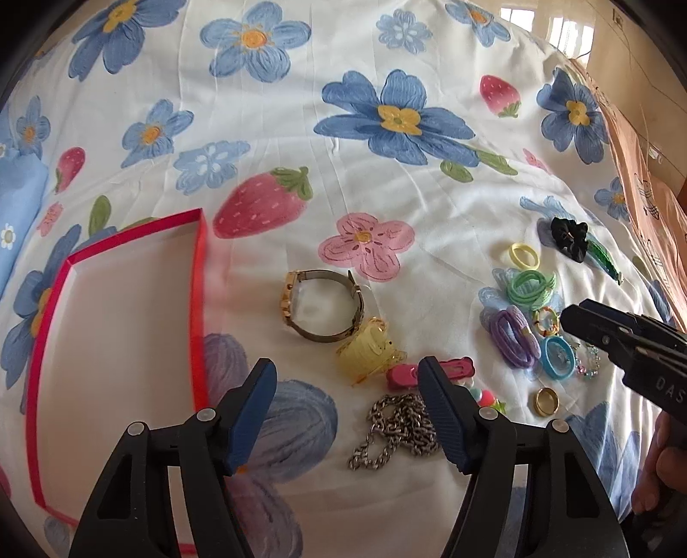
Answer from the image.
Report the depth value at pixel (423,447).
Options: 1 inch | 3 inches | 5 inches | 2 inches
5 inches
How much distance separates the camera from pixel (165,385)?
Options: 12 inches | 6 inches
6 inches
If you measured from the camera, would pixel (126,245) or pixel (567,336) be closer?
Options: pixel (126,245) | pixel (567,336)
pixel (567,336)
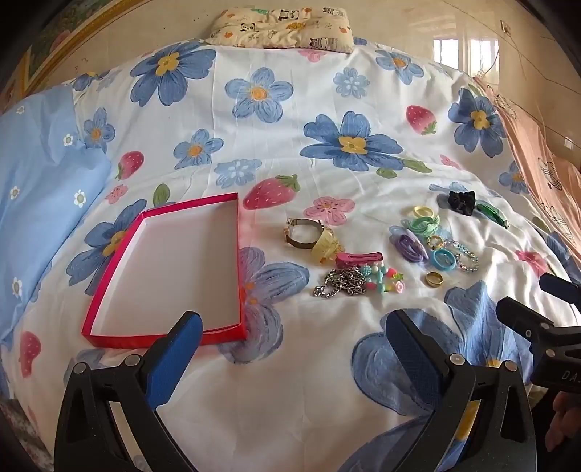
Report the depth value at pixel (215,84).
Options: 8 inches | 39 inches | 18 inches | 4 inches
18 inches
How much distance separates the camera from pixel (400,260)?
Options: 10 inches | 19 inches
10 inches
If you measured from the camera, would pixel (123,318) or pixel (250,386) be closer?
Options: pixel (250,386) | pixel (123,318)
pixel (250,386)
